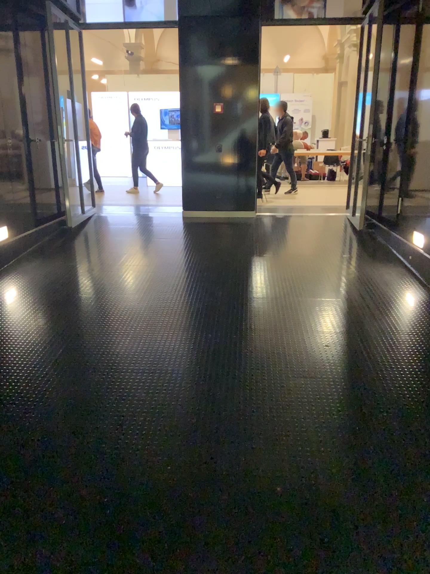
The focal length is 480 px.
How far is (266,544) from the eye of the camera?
1.74 m

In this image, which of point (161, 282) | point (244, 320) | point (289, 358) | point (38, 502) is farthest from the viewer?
point (161, 282)

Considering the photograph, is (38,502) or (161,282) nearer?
(38,502)

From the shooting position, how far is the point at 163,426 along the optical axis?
7.86 ft

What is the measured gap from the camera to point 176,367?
9.61 feet

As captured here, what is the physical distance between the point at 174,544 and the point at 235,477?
41 cm

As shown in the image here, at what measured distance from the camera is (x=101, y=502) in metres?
1.93

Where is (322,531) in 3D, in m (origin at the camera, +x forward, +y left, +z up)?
(1.79, -0.40, -0.92)

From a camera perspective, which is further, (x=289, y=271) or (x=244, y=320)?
(x=289, y=271)

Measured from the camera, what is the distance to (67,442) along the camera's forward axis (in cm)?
229

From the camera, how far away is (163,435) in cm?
233

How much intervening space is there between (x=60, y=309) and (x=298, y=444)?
2.27 metres

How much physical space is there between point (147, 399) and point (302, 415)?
2.74 feet

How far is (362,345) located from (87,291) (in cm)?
232

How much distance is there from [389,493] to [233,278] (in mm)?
2645

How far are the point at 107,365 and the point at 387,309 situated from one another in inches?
85.0

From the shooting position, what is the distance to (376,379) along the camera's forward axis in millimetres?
2785

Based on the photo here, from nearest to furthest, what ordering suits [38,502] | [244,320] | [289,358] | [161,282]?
1. [38,502]
2. [289,358]
3. [244,320]
4. [161,282]

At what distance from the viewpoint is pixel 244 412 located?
8.20ft

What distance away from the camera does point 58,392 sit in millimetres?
2672

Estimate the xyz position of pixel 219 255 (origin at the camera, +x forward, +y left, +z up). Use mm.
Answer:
(4984, -37, 310)

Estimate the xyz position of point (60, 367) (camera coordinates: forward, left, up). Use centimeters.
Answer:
(292, 95, -50)

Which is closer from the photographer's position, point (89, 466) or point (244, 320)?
point (89, 466)
